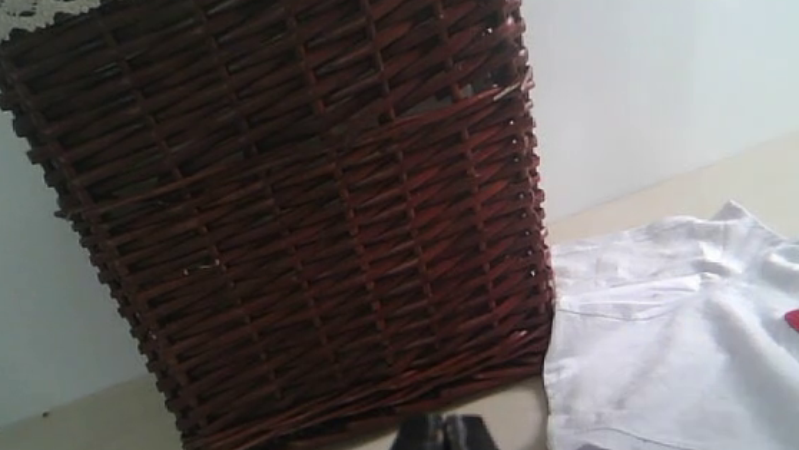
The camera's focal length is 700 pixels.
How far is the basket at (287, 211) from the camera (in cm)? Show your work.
Actual span ≈ 27.4 cm
Opposite edges: (80, 236), (538, 174)
Span in the image = √((538 − 80)² + (236 − 174)²) = 462 px
Depth = focal length × actual span / span in the image = 700 × 27.4 / 462 = 41.5 cm
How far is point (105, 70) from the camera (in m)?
0.366
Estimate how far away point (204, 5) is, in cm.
35.9
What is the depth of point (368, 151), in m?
0.406
